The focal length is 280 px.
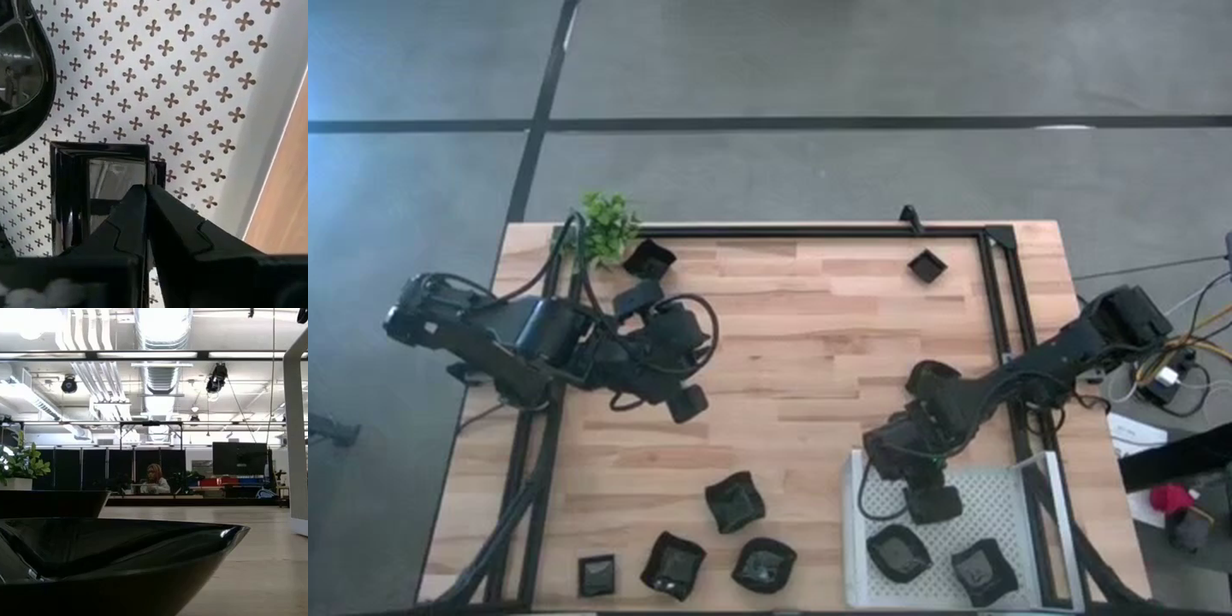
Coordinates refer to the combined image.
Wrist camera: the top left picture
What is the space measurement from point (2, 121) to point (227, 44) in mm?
118

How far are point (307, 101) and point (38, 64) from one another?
0.125 m

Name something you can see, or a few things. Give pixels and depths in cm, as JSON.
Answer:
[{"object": "square mini plate", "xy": [88, 192], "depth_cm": 13.3}]

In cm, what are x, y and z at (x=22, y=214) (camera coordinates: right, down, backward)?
(-9.4, 4.3, -19.2)

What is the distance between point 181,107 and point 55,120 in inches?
2.99

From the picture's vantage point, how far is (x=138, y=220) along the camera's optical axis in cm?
7.6

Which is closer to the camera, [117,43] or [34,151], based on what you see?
[117,43]

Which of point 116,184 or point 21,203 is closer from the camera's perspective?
point 116,184

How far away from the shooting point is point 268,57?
0.127m

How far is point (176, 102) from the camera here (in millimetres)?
142

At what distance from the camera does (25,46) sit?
0.414ft

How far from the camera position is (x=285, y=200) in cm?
14.4

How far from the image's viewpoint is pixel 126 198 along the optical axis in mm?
91

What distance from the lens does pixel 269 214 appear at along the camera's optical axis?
14.8 cm

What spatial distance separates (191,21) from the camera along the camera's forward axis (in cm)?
13.0

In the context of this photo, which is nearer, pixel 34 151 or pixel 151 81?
pixel 151 81

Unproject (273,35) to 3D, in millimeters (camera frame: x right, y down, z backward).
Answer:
(51, -51, -124)
